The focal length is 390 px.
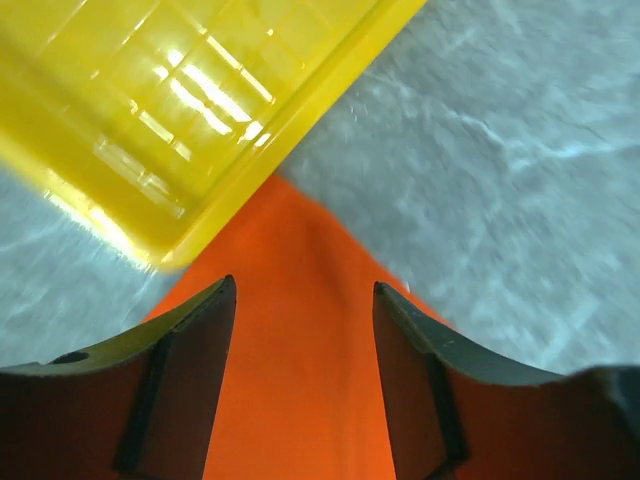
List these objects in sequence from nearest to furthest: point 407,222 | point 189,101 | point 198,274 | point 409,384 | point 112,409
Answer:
point 112,409 → point 409,384 → point 189,101 → point 198,274 → point 407,222

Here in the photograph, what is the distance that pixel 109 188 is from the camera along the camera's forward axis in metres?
0.191

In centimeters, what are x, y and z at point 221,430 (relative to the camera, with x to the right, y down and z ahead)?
(-6.9, 13.4, 27.6)

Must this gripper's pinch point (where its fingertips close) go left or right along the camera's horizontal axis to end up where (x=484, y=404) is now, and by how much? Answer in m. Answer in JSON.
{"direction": "right", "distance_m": 0.027}

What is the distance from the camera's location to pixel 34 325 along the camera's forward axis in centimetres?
23.6

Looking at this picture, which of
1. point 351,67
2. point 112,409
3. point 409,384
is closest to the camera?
point 112,409

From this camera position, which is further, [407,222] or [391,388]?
[407,222]

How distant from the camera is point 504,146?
272mm

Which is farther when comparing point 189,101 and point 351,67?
point 189,101

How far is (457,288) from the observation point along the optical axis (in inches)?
11.47

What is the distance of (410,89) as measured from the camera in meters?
0.249

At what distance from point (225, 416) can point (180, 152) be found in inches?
7.17

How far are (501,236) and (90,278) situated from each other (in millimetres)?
280

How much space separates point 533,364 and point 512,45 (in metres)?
0.247

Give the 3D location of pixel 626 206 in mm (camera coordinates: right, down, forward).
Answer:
(243, -29, 306)

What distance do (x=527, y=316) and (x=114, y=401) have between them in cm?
32.0

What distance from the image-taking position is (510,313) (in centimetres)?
30.7

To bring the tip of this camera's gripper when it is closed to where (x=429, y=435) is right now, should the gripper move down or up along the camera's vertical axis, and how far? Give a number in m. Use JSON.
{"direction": "down", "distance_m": 0.019}

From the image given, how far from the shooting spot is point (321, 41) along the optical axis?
0.229 metres

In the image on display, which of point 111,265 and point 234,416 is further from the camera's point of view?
point 234,416

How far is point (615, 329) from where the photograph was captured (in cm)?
33.4

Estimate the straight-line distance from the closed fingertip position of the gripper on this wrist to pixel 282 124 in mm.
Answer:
82

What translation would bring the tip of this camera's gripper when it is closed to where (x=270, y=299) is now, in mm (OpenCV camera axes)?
(-26, 20, 112)

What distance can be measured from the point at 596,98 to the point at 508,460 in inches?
12.43

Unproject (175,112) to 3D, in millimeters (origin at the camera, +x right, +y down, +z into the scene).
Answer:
(-82, -74, 222)

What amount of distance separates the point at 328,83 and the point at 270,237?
0.354 feet

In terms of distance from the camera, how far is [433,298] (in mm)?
289
